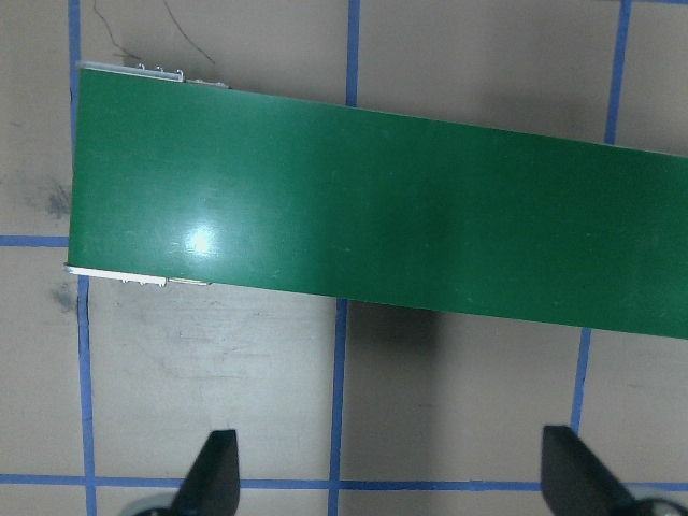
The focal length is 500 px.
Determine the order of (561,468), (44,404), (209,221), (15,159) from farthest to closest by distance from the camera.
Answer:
(44,404), (15,159), (209,221), (561,468)

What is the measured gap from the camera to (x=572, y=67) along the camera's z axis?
454 mm

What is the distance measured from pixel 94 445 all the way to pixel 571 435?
0.487 m

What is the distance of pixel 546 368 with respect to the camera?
0.494m

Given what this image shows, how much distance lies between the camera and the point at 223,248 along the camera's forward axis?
39.2cm

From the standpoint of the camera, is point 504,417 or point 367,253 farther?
point 504,417

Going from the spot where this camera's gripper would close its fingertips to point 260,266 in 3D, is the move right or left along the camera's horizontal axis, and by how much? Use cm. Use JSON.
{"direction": "left", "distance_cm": 8.2}

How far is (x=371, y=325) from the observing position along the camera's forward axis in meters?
0.480

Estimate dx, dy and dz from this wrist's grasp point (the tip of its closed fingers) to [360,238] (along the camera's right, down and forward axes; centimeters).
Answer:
(-0.2, -7.4, 23.6)

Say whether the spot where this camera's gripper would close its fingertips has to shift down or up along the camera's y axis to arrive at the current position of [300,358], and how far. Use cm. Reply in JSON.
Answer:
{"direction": "down", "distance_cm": 4.0}

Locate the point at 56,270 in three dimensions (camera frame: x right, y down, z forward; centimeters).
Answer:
(-27.1, 1.2, 46.0)

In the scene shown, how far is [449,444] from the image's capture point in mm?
502

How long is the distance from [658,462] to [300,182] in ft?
1.539

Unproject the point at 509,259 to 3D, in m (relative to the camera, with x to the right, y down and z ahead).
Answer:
(0.130, 0.002, 0.405)

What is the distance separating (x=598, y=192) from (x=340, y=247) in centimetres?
21.5

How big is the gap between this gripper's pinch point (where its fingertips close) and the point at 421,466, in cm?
38.1

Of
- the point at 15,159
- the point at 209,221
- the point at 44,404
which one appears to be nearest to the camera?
the point at 209,221

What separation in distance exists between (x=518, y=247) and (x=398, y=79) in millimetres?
185

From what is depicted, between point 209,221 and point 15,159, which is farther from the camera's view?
point 15,159

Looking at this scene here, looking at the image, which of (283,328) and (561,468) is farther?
(283,328)

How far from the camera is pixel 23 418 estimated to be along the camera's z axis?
47.9 cm

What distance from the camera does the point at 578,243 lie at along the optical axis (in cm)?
40.8

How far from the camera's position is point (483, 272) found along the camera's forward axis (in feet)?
1.327

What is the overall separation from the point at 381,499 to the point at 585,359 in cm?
25.0

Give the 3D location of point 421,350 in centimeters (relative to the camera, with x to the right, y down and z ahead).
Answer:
(7.2, 9.2, 48.6)

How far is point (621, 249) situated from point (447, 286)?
0.487ft

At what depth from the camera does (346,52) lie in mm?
444
